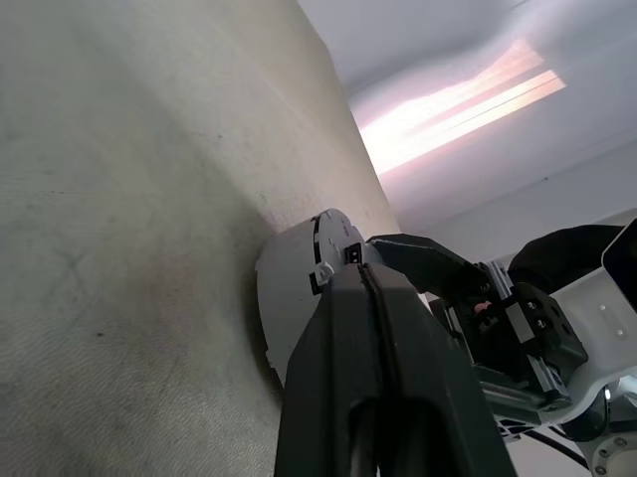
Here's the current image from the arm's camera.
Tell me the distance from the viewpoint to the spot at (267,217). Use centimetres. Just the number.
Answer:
20.6
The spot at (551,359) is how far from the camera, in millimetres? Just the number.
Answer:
158
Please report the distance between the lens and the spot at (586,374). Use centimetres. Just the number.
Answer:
16.6
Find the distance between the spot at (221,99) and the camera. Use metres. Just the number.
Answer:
0.221
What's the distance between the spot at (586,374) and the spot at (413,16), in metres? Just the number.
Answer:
0.846
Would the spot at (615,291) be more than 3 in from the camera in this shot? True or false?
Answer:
True.
